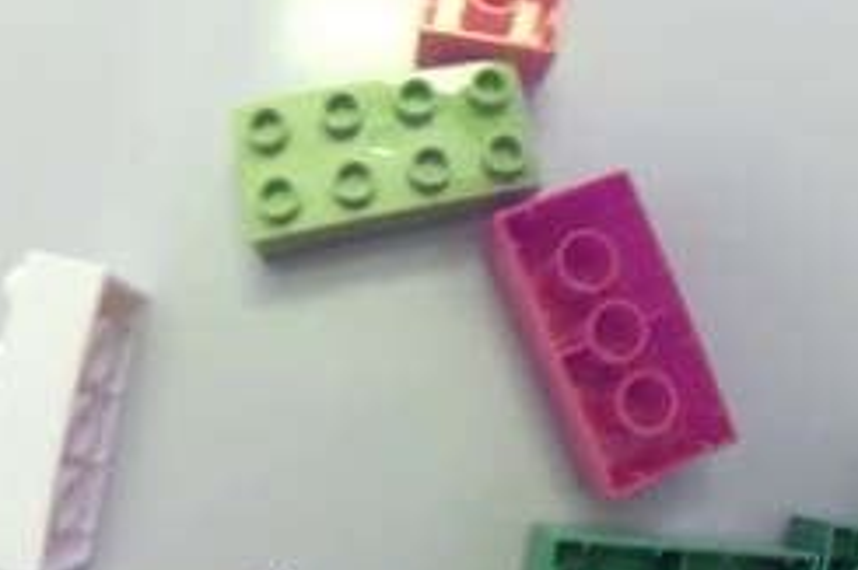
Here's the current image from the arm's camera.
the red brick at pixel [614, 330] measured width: 4 cm
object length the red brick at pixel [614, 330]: 6 cm
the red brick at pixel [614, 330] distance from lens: 17 cm
